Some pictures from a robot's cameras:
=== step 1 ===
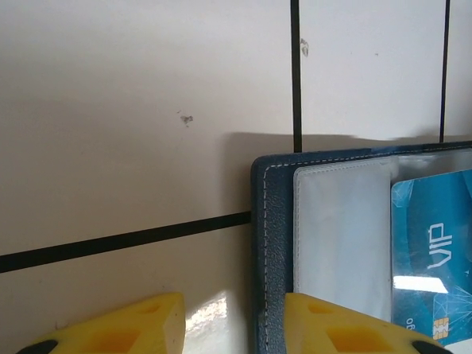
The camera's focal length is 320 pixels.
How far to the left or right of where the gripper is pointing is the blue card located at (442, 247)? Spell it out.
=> Ninety-one millimetres to the right
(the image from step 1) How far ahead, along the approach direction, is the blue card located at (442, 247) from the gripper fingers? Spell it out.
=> Forty-three millimetres
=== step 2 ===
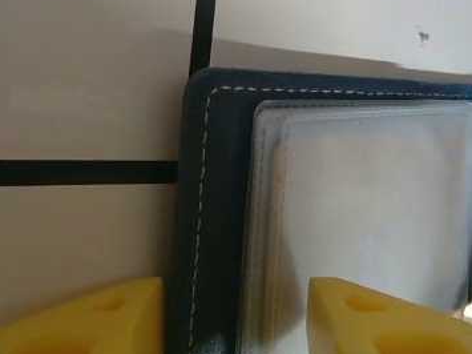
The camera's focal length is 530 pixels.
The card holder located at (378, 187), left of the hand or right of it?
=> Right
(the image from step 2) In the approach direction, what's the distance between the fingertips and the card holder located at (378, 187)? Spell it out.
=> Eighteen millimetres
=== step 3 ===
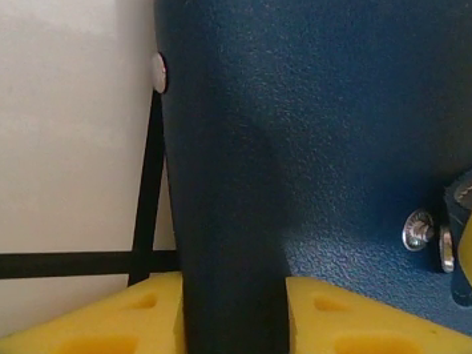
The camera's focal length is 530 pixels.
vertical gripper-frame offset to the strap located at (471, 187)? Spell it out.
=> Thirteen millimetres up
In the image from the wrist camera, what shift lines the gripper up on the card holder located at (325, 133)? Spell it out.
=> Fifteen millimetres to the right, then twenty-nine millimetres up
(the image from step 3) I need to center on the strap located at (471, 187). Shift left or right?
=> Right
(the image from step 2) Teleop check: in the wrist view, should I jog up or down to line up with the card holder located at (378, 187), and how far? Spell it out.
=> Twelve millimetres up
